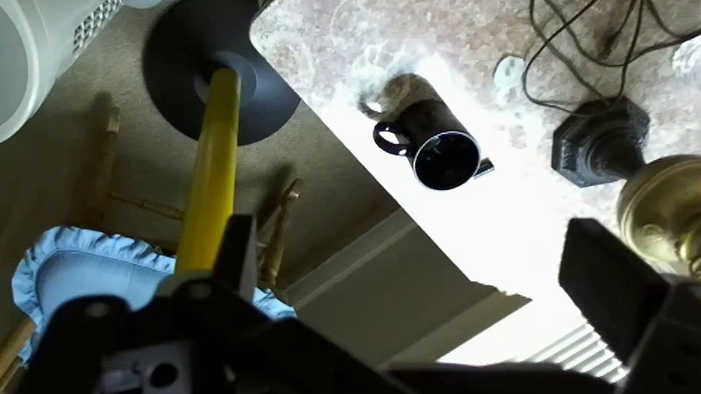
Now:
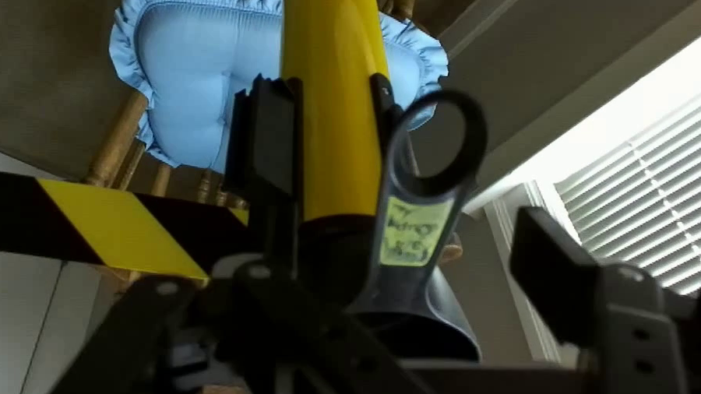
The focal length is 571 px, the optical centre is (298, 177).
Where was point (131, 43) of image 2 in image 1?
[33, 276]
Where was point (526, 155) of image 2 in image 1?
out of view
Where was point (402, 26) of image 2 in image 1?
[264, 295]
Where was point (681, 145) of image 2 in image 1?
out of view
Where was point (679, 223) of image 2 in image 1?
out of view
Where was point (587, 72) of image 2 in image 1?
[407, 340]
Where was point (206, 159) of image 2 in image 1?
hidden
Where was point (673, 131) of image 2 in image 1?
out of view
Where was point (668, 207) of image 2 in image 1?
out of view
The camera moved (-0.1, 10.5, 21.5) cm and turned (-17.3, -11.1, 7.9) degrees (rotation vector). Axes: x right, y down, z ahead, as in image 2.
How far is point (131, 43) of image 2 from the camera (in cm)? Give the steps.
Match in image 1: (33, 276)
Lens distortion: small
Corrected for the turn = (33, 276) rotated by (17.3, 11.1, -7.9) degrees = (164, 127)
Parallax in y = 127 − 43 = 84 px
Pixels from centre = 127 − 177 = -50 px
Depth = (focal length × move down − pixels from centre × move ahead) ÷ parallax = (571 × 10.5 − (-50) × 21.5) ÷ 84 = (5995.5 − (-1075)) ÷ 84 = 7070.5 ÷ 84 = 84.2 cm
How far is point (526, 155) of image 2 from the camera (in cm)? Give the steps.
Match in image 1: out of view, so can't triangulate
Depth by eye ≈ 93.8 cm
